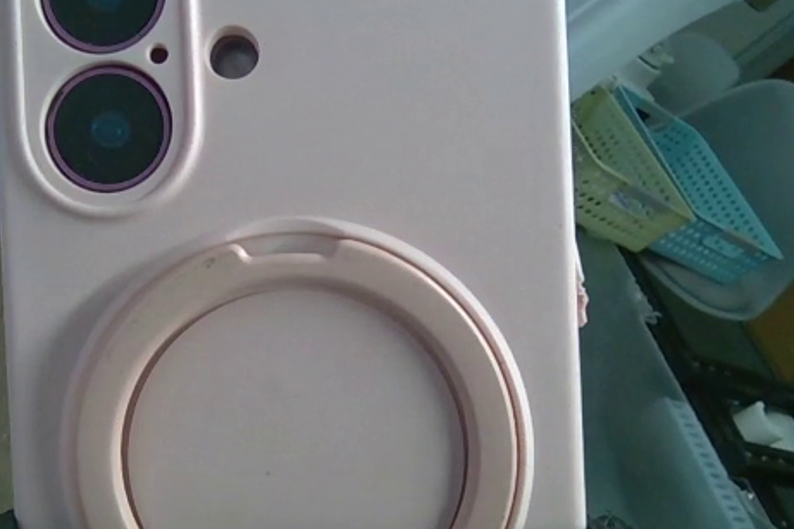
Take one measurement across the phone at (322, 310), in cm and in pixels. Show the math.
Actual size ~ 7.1 cm
Opposite edges: (7, 323), (575, 301)
Apparent size = sqrt((575 - 7)**2 + (323 - 301)**2) = 568 px
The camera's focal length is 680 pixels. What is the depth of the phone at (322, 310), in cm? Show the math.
Distance = focal length * actual size / apparent size = 680 * 7.1 / 568 = 8.5 cm
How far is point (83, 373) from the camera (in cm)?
7.9
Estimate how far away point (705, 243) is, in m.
0.920
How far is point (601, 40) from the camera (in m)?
0.352
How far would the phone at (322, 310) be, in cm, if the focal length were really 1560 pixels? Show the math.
Distance = focal length * actual size / apparent size = 1560 * 7.1 / 568 = 19.5 cm
